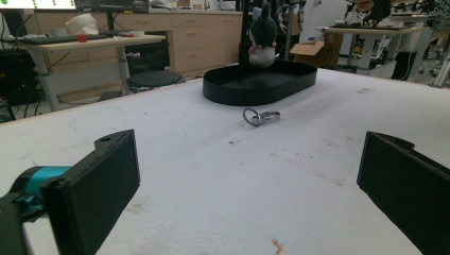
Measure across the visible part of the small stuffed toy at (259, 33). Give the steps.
Real span ≈ 5.4 cm
Opposite edges: (249, 33), (276, 35)
Span in pixels = √((276 - 249)² + (35 - 33)²) = 27 px
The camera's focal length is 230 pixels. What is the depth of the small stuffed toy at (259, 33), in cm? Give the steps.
Distance from the camera = focal length × real span / span in pixels = 230 × 5.4 / 27 = 46.0 cm
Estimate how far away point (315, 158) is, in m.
0.244
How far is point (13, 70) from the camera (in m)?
1.850
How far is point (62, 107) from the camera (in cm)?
215.1
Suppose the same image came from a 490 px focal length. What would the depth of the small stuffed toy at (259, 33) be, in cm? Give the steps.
Distance from the camera = focal length × real span / span in pixels = 490 × 5.4 / 27 = 98.0 cm
